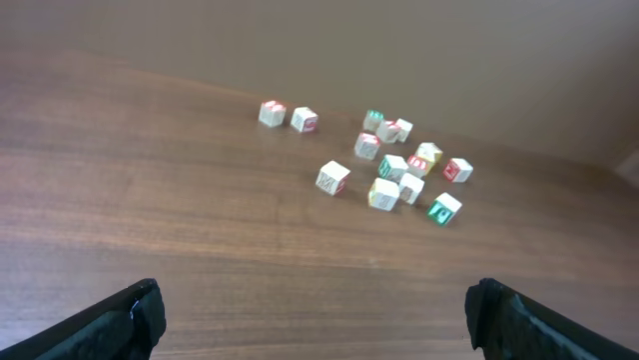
fingertips to the white cube seen at (x=384, y=189) = 337 mm
fingertips → the pale cube seen at (x=272, y=110) = 443 mm
